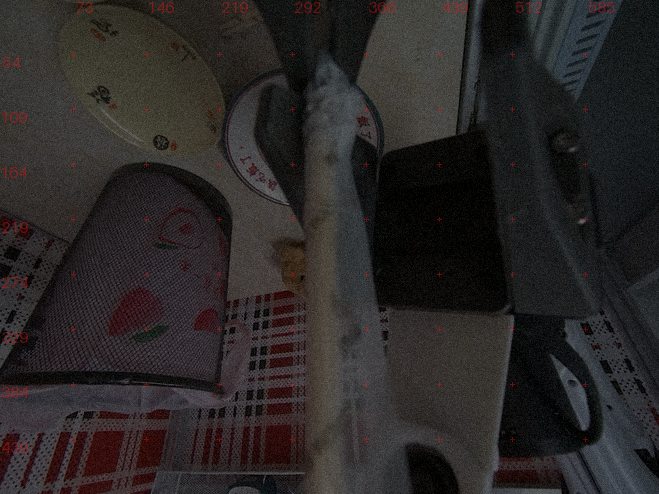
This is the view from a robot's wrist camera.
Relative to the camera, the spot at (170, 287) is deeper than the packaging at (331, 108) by 249 mm.
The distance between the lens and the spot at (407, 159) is 129 mm.
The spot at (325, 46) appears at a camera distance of 72 mm.
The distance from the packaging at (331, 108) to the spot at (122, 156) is 436 mm.
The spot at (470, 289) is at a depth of 91 mm.
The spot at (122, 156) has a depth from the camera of 384 mm.
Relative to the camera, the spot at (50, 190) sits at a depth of 431 mm.
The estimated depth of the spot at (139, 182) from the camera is 376 mm.
